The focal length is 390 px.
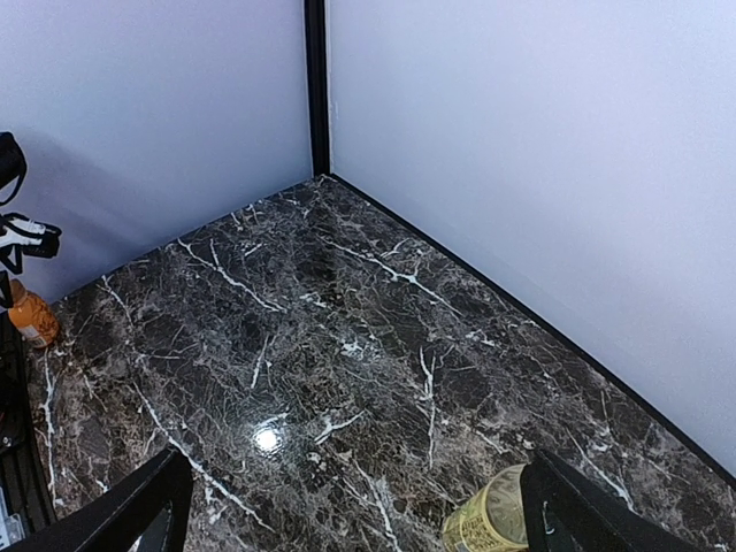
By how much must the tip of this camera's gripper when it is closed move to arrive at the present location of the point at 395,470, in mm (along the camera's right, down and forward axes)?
(42, 165, 311)

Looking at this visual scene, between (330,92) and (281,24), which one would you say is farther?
(330,92)

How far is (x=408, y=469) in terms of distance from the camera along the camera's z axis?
406 mm

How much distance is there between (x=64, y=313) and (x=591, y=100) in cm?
84.8

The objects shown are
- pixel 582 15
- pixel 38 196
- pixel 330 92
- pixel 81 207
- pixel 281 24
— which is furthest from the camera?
pixel 330 92

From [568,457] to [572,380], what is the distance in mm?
117

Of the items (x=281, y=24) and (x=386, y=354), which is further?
(x=281, y=24)

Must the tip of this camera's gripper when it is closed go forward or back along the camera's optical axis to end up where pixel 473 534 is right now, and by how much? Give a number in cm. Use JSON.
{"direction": "forward", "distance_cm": 15.9}

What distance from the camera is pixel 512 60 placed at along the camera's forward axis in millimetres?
430

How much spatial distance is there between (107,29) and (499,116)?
60.5 cm

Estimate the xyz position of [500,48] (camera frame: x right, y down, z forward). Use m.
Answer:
(0.188, -0.299, 0.434)

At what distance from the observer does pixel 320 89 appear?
2.465 feet

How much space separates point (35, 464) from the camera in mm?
364

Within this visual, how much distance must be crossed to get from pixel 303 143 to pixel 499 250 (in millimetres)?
488

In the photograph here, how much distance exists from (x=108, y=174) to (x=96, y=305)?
8.99 inches

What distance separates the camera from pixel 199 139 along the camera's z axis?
26.25 inches

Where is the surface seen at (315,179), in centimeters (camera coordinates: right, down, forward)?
(-9.0, -21.0, 83.5)

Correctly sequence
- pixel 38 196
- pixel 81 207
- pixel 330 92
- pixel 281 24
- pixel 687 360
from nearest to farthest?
pixel 687 360 → pixel 38 196 → pixel 81 207 → pixel 281 24 → pixel 330 92

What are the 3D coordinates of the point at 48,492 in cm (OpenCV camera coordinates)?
(-39.2, 27.4, 34.1)

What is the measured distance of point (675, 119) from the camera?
11.86 inches

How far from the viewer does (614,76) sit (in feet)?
1.103

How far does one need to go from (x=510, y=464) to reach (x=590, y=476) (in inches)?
4.37

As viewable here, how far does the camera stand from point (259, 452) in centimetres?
41.8

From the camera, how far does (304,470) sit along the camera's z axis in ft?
1.326

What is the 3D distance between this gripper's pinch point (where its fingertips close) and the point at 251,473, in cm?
37.0

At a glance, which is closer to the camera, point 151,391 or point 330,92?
point 151,391

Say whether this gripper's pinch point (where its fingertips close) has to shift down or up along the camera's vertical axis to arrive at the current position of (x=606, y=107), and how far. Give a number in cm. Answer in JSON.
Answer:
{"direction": "up", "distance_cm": 24.7}
